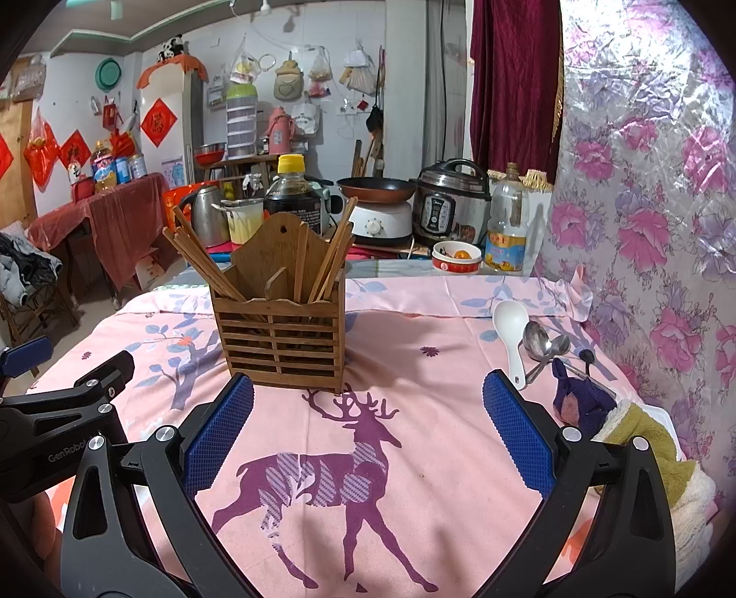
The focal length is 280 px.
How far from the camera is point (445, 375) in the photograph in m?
0.341

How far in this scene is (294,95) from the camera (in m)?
1.833

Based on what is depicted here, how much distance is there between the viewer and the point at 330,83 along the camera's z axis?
1825mm

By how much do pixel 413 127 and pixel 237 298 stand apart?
2.117m

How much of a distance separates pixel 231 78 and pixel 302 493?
8.943 ft

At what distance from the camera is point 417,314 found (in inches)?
18.73

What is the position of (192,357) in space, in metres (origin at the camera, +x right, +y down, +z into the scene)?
(-0.254, 0.092, 0.345)

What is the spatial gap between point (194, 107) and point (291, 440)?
2.640 metres

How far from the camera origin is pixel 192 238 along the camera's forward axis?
0.800 feet

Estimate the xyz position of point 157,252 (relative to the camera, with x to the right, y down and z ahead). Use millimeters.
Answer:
(-1575, -308, 1672)

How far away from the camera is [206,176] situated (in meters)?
1.757

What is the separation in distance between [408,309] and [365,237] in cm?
40.4

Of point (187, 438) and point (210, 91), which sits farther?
point (210, 91)

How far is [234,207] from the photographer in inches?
33.16

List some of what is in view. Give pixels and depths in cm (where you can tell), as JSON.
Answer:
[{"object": "floral wall covering", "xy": [644, 207]}, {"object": "pink deer-print tablecloth", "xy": [437, 414], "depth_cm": 27.4}, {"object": "white spoon", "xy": [511, 333], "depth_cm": 41.3}, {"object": "small bowl", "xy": [456, 257]}, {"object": "oil bottle", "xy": [506, 221], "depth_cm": 64.8}, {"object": "soy bottle", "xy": [294, 197], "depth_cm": 31.1}]

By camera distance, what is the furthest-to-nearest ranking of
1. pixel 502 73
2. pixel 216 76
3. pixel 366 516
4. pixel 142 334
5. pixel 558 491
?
pixel 216 76, pixel 502 73, pixel 142 334, pixel 366 516, pixel 558 491

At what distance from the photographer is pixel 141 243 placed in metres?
1.433

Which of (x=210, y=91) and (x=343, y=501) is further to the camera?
(x=210, y=91)
